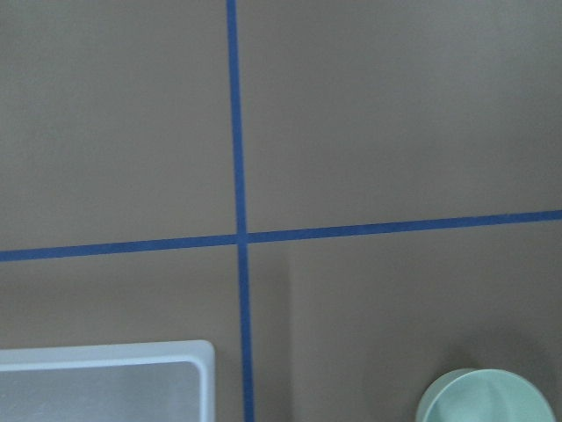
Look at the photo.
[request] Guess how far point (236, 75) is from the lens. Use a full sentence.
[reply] Point (236, 75) appears at a camera distance of 42.5 cm.
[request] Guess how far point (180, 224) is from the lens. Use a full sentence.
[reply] Point (180, 224) appears at a camera distance of 40.6 cm.
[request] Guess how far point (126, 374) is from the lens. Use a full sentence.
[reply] Point (126, 374) appears at a camera distance of 38.6 cm.
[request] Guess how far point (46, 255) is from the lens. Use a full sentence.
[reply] Point (46, 255) appears at a camera distance of 39.7 cm.
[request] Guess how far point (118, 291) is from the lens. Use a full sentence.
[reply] Point (118, 291) appears at a camera distance of 39.6 cm.
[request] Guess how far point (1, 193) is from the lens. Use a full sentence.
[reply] Point (1, 193) appears at a camera distance of 40.3 cm.
